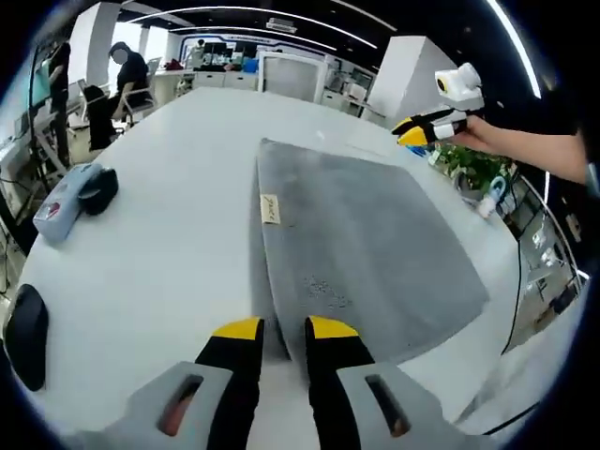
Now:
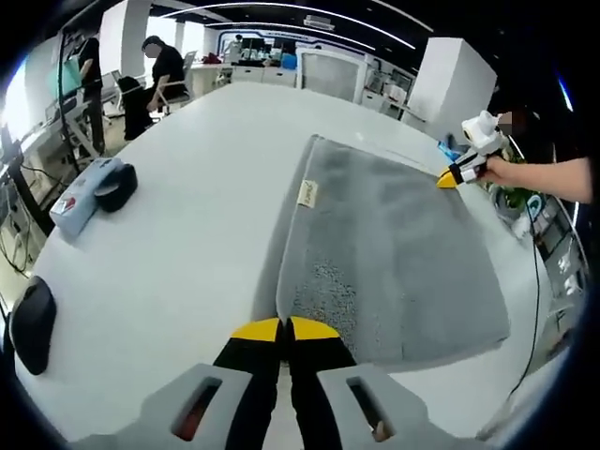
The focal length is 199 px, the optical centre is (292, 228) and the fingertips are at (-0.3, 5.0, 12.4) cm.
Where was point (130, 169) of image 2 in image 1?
[111, 172]
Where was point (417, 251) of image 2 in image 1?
[389, 241]
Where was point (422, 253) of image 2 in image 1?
[393, 242]
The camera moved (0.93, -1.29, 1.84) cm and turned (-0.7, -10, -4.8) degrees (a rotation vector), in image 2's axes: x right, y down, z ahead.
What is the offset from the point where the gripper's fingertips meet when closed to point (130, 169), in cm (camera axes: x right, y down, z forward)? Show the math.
In image 1: (111, 172)
Lens distortion: too large to triangulate
Depth ≈ 15.8 cm
Right of the camera ≈ -17.8 cm
Down from the camera ≈ -6.5 cm
From the fingertips = (right, down, depth) - fingertips = (-17.8, -6.5, 15.8) - (-0.3, 5.0, 12.4) = (-17.5, -11.5, 3.4) cm
Between the fingers? no
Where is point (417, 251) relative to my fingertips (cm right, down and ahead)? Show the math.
In image 1: (389, 241)
Lens distortion: too large to triangulate
Depth ≈ 18.5 cm
Right of the camera ≈ 13.7 cm
Down from the camera ≈ 2.6 cm
From the fingertips = (right, down, depth) - fingertips = (13.7, 2.6, 18.5) - (-0.3, 5.0, 12.4) = (14.0, -2.4, 6.1) cm
Between the fingers? no
